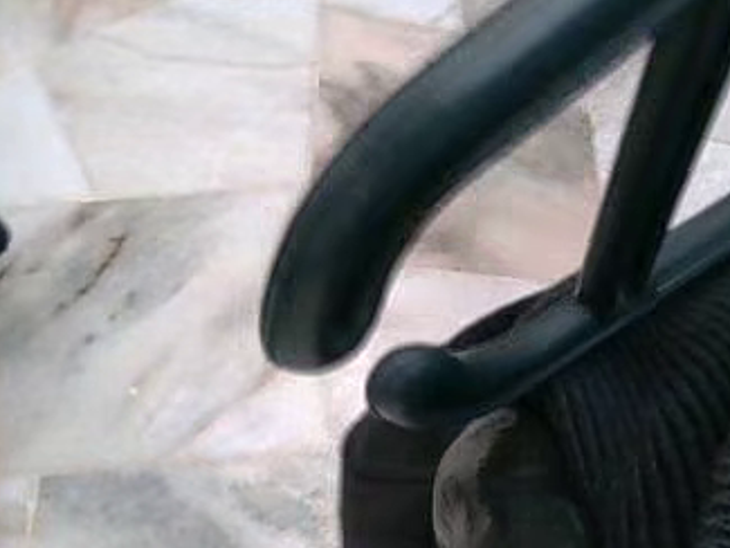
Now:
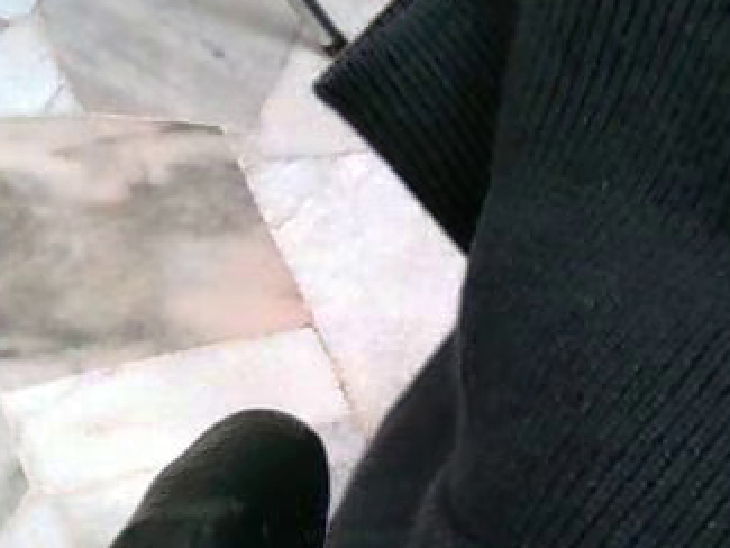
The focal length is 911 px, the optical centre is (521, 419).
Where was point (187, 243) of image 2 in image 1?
[520, 179]
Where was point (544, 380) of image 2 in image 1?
moved
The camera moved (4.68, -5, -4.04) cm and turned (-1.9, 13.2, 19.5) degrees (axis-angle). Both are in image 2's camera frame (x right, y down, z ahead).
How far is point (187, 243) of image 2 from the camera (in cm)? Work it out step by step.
In image 1: (520, 179)
Lens distortion: small
Corrected for the turn = (520, 179) rotated by (1.9, -13.2, -19.5) degrees = (219, 189)
Disparity in y = 189 - 243 = -54 px
Pixels from centre = 189 - 419 = -230 px
Depth = (focal length * move down - pixels from centre * move ahead) / disparity = (911 * (-5) - (-230) * (-4.04)) / (-54) = (-4555 - 929.2) / (-54) = -5484.2 / (-54) = 101.6 cm
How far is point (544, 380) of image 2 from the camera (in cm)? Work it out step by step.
In image 1: it moved, so can't triangulate
Depth by eye ~ 7.2 cm
